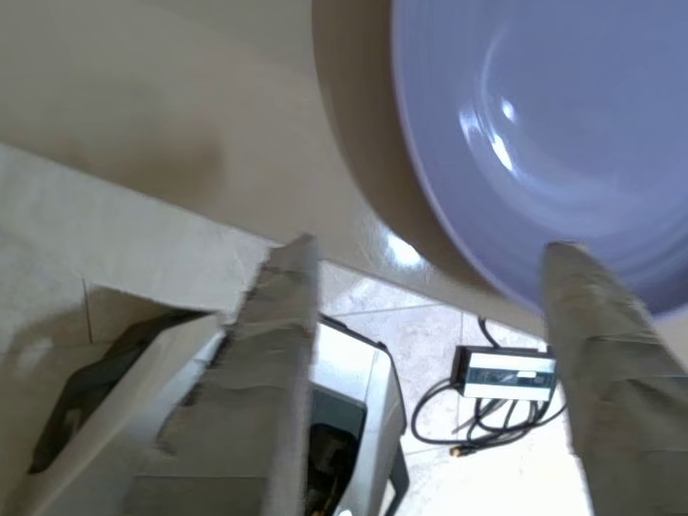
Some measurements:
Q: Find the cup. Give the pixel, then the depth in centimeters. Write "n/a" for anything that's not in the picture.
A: n/a
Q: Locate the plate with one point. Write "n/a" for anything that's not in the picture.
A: (619,115)
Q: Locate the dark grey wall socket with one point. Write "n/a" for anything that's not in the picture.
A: n/a
